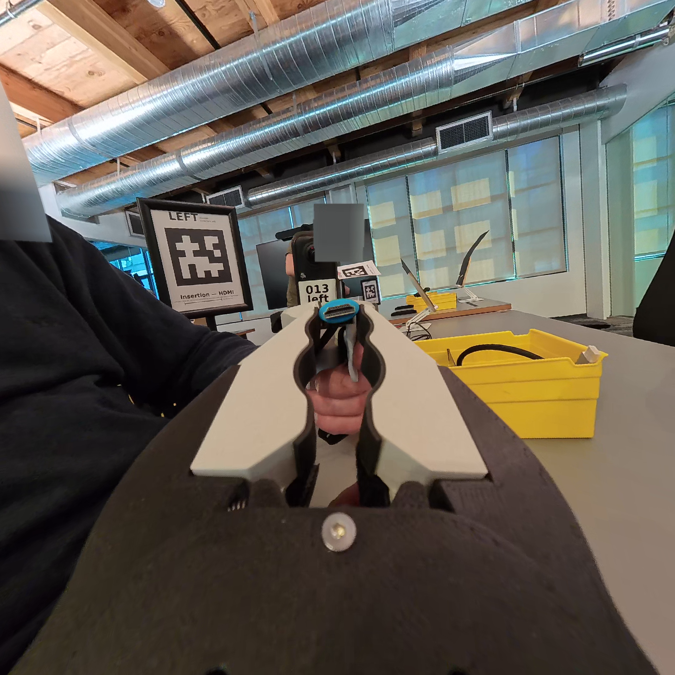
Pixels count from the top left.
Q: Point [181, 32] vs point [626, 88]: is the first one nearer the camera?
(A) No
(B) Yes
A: (B) Yes
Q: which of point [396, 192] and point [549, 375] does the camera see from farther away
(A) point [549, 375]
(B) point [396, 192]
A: (B) point [396, 192]
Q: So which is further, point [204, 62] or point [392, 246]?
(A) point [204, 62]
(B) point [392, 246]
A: (B) point [392, 246]
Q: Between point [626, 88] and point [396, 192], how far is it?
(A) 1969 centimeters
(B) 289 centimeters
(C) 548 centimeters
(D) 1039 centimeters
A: (B) 289 centimeters
